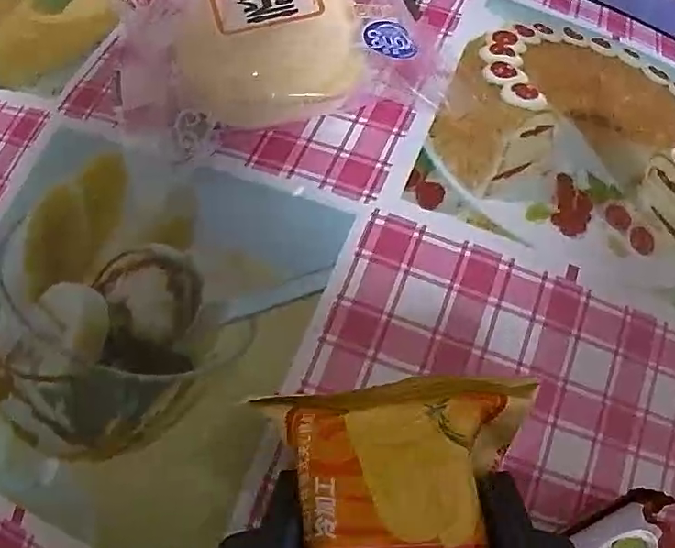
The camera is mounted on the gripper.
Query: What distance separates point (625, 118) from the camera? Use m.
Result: 0.18 meters.
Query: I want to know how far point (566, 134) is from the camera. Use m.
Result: 0.18 meters.
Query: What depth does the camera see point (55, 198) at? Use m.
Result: 0.17 meters.
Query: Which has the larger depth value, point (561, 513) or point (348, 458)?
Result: Point (561, 513).
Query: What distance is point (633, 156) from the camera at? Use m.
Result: 0.18 meters.
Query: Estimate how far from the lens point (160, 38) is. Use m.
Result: 0.15 meters.
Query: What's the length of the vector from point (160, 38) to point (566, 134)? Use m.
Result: 0.13 meters.
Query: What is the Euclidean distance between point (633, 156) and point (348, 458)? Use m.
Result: 0.15 meters.
